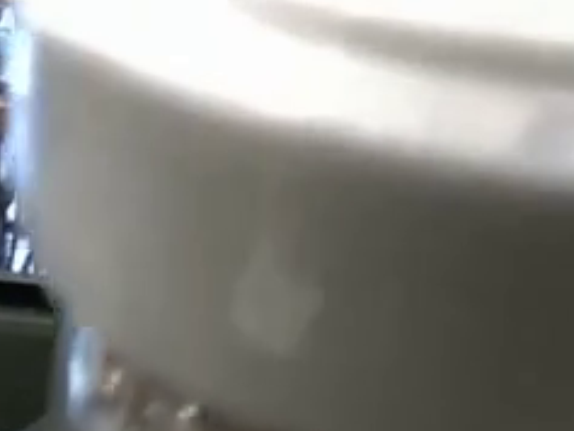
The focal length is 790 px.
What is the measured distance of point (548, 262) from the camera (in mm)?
45

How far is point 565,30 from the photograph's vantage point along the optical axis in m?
0.051

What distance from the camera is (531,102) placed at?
0.048 meters

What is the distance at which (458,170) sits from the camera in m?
0.044

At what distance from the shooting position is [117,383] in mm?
57

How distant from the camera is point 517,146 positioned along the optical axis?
0.045 m

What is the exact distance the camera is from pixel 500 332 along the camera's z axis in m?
0.047

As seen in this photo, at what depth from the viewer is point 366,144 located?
4.4 centimetres
